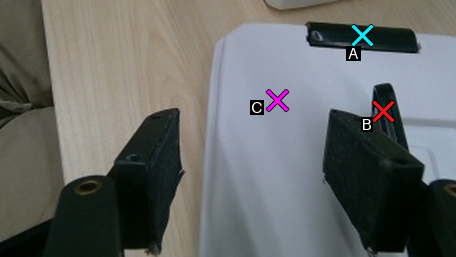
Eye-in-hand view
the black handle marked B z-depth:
11.8 centimetres
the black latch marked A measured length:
6.7 centimetres
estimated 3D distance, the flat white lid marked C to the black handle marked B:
5.6 centimetres
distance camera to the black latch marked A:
18.2 centimetres
